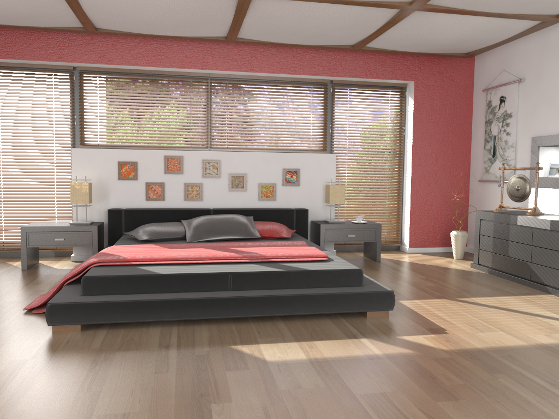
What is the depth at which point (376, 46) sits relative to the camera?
5.36 m

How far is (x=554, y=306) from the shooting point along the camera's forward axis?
3.60 metres

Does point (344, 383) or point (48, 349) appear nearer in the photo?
point (344, 383)

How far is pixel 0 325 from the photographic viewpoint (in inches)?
118

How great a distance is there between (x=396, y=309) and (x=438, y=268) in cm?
177

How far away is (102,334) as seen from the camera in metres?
2.86

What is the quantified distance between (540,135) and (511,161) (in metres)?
0.47

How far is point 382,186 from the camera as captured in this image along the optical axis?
6097 millimetres

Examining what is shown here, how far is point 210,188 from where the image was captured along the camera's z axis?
5389mm

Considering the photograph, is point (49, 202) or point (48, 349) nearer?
point (48, 349)

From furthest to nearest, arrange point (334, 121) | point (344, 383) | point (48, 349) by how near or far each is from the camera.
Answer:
1. point (334, 121)
2. point (48, 349)
3. point (344, 383)

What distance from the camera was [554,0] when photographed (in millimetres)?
3767

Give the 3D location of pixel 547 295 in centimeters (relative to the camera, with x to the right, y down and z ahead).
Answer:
(218, 70, 393)

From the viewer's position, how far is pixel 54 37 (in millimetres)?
5059

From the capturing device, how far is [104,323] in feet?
10.0

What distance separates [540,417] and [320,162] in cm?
396

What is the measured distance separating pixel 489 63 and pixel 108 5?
4.25 meters

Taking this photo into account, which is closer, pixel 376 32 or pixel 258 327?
pixel 258 327

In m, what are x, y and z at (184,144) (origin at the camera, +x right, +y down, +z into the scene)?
(-1.10, -0.75, 5.63)

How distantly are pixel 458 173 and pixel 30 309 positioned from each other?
4939 mm

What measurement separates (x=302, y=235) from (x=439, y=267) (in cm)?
150

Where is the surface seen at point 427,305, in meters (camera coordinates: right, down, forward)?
(1.10, 0.71, 3.58)

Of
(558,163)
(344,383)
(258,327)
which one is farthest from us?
(558,163)
